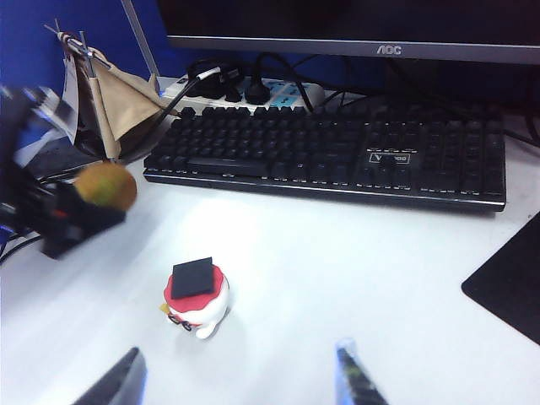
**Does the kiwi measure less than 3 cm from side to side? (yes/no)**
No.

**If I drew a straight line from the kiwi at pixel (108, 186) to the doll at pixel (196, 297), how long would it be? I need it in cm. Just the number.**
13.4

